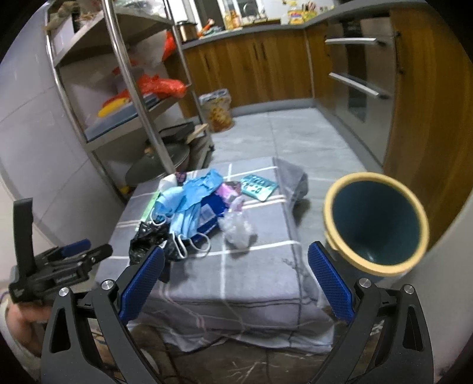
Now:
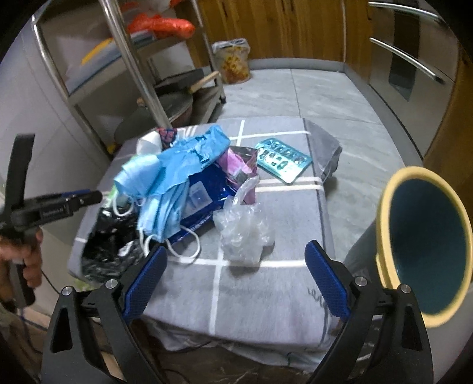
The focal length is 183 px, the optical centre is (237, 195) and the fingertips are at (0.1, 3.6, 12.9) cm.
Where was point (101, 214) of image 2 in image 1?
[141, 226]
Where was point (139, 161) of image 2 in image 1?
[172, 190]
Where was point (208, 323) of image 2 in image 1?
[220, 290]
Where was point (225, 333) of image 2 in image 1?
[231, 295]
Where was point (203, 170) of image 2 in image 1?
[210, 195]
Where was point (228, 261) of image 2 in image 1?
[229, 250]
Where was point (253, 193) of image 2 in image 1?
[240, 207]
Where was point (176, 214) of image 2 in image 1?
[194, 222]
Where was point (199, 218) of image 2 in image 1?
[208, 227]
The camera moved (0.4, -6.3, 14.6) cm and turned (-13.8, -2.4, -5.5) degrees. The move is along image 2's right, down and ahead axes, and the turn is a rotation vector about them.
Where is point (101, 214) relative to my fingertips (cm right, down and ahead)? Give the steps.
Match in image 1: (141, 226)
Lens distortion: too large to triangulate
Depth by eye ≈ 19.3 cm
Right of the camera ≈ -18.0 cm
Down from the camera ≈ 2.6 cm
From the fingertips = (right, down, depth) - fingertips = (-18.0, 2.6, 19.3) - (0.1, 3.6, 12.9) = (-18.1, -1.0, 6.4) cm
Is that point where the fingertips would close? no
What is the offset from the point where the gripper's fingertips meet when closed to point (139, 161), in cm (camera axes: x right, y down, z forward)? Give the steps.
Match in image 1: (172, 190)
Lens distortion: too large to triangulate
Depth by eye ≈ 18.4 cm
Right of the camera ≈ -11.1 cm
Down from the camera ≈ -3.8 cm
From the fingertips = (right, down, depth) - fingertips = (-11.1, -3.8, 18.4) - (0.1, 3.6, 12.9) = (-11.2, -7.4, 5.5) cm
Is that point where the fingertips would close? no
